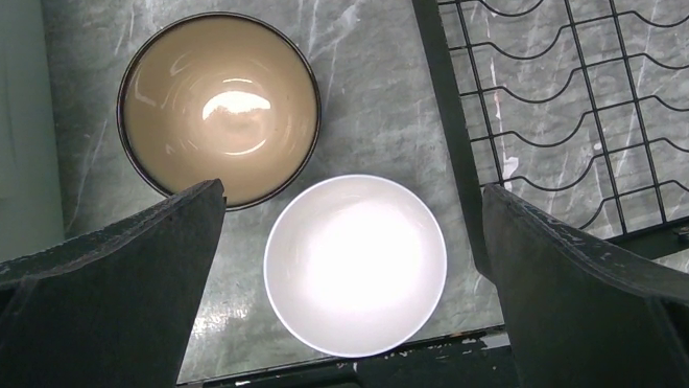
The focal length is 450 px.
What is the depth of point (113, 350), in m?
0.086
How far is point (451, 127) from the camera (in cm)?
35.5
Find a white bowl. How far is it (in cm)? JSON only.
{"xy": [356, 256], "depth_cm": 34.6}
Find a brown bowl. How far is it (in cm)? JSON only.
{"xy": [218, 108], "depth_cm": 33.2}
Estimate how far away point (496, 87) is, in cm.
36.9
